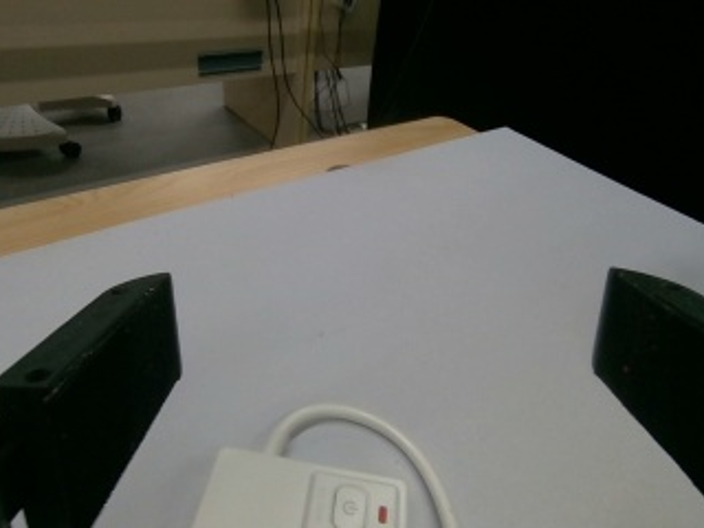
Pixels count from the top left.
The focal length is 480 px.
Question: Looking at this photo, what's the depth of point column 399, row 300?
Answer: Looks like 13.3 in.

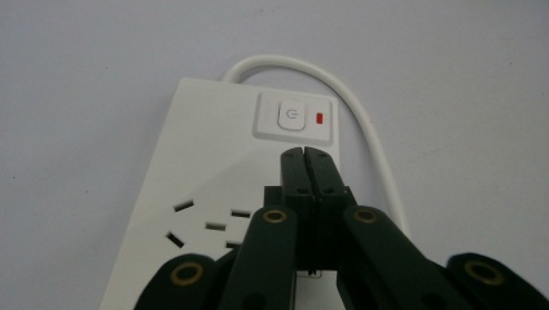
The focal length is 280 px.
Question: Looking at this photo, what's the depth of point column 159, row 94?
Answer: Looks like 6.7 in.

